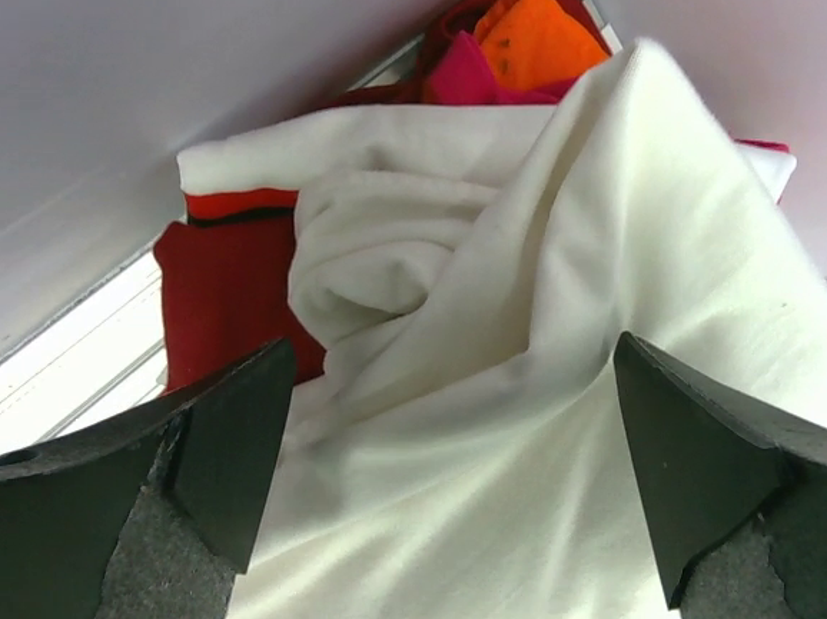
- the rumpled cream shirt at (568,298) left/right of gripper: right
